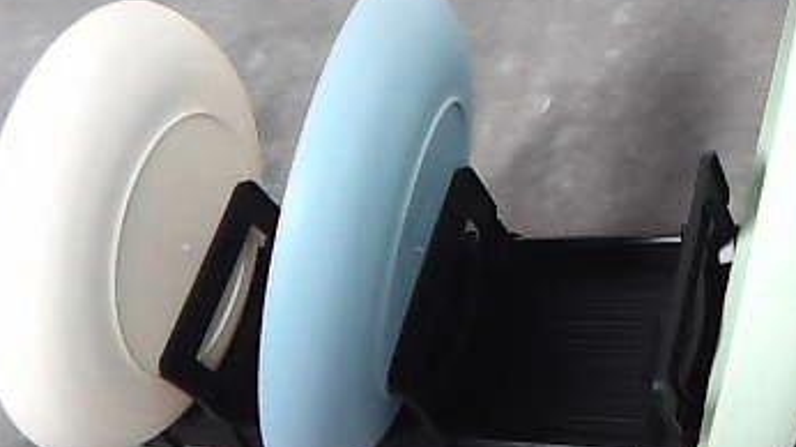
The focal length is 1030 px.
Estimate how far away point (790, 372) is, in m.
0.262
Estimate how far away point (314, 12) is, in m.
0.681
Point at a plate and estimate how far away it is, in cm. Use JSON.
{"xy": [125, 146], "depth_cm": 39.9}
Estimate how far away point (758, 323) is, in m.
0.251
